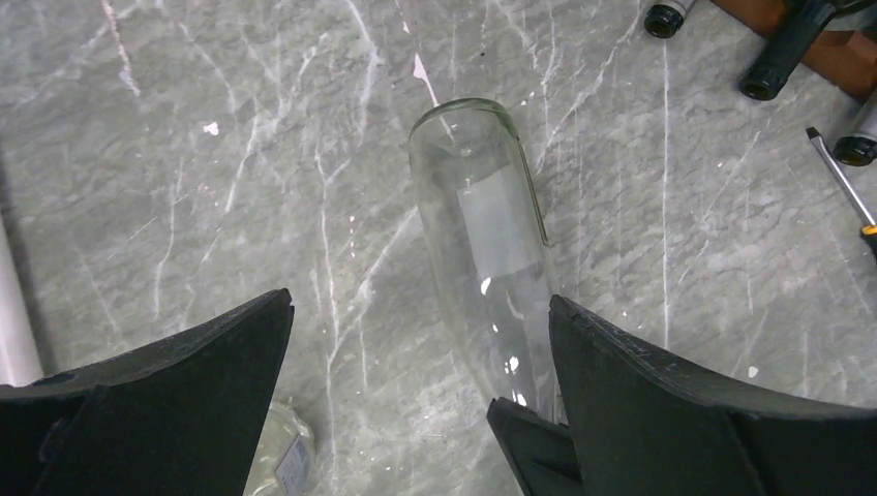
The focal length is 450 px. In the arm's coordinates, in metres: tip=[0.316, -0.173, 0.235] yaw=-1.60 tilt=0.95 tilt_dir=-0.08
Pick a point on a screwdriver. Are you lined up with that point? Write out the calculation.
Screwdriver: pixel (842, 181)
Spot straight below the gripper: (412, 287)
Offset right in the picture ~ 0.373 m
Offset up in the picture ~ 0.096 m
Picture right, in the arm's axes = (cos(yaw), sin(yaw)) = (cos(-1.60), sin(-1.60)) = (-0.029, -1.000)
Picture up, in the arm's axes = (-sin(yaw), cos(yaw)) = (1.000, -0.029)
Move = offset right * picture right + offset up * picture up = 0.373 * (-0.029, -1.000) + 0.096 * (1.000, -0.029) = (0.085, -0.376) m
Target = tip + move = (0.316, -0.173) + (0.085, -0.376) = (0.401, -0.549) m
Distance to move = sqrt(0.085**2 + (-0.376)**2) = 0.385 m
Lined up (within 0.02 m)? 0.385 >= 0.02, so no
